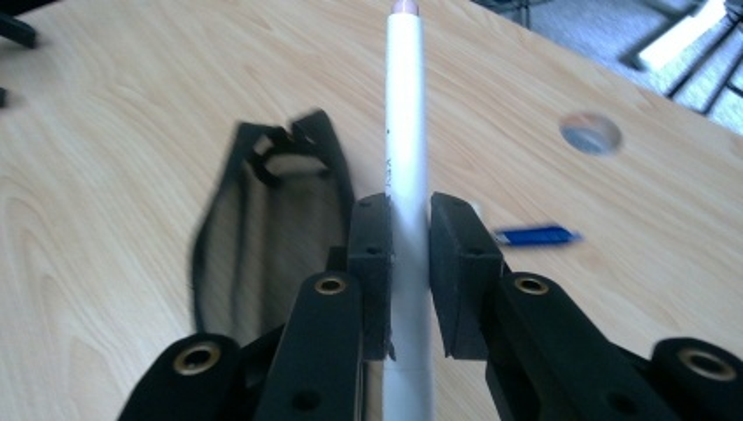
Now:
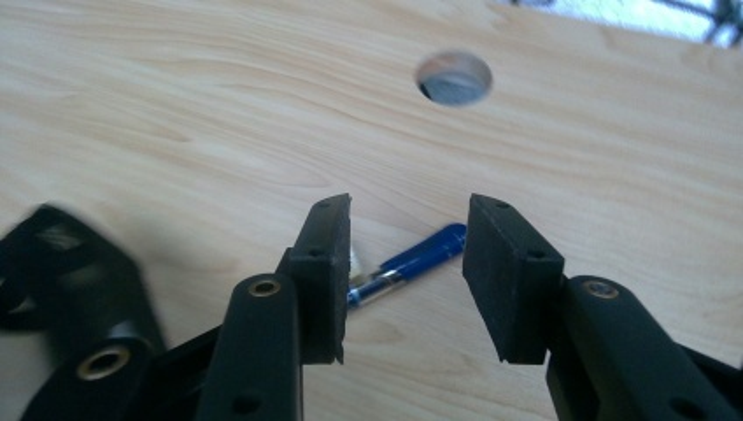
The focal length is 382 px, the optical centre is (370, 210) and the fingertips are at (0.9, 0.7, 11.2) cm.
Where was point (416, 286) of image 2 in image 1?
[514, 255]
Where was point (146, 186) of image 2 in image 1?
[351, 127]
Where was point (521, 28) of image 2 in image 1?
[661, 115]
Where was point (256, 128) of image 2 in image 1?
[434, 117]
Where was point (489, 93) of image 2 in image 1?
[616, 153]
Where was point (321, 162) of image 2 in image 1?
[472, 153]
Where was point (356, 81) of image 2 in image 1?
[515, 110]
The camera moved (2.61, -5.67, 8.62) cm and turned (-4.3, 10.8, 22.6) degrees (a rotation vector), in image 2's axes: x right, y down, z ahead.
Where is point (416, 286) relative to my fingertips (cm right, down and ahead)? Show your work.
Same point in image 1: (514, 255)
Lens distortion: small
Without the rotation = (514, 255) rotated by (4.3, -10.8, -22.6) degrees = (438, 183)
Shift in y = 183 − 286 = -103 px
Pixels from centre = 183 − 210 = -27 px
Depth = (focal length × move down − pixels from centre × move ahead) / shift = (382 × (-5.67) − (-27) × 8.62) / (-103) = (-2165.94 − (-232.74)) / (-103) = -1933.2 / (-103) = 18.8 cm
Right of the camera = (x − centre x) × depth / focal length = (416 − 370) × 18.8 / 382 = 2.3 cm
Down from the camera = (y − centre y) × depth / focal length = (286 − 210) × 18.8 / 382 = 3.7 cm
From the fingertips = (right, down, depth) − fingertips = (2.3, 3.7, 18.8) − (0.9, 0.7, 11.2) = (1.4, 3.0, 7.6) cm
Between the fingers? no
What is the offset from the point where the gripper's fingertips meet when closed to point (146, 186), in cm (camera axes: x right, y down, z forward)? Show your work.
Same point in image 1: (351, 127)
Lens distortion: small
Without the rotation = (351, 127) rotated by (4.3, -10.8, -22.6) degrees = (240, 123)
Shift in x = 240 − 146 = 94 px
Pixels from centre = 240 − 370 = -130 px
Depth = (focal length × move right − pixels from centre × move ahead) / shift = (382 × 2.61 − (-130) × 8.62) / 94 = (997.02 − (-1120.6)) / 94 = 2117.62 / 94 = 22.5 cm
Right of the camera = (x − centre x) × depth / focal length = (146 − 370) × 22.5 / 382 = -13.2 cm
Down from the camera = (y − centre y) × depth / focal length = (186 − 210) × 22.5 / 382 = -1.4 cm
From the fingertips = (right, down, depth) − fingertips = (-13.2, -1.4, 22.5) − (0.9, 0.7, 11.2) = (-14.1, -2.1, 11.3) cm
Between the fingers? no
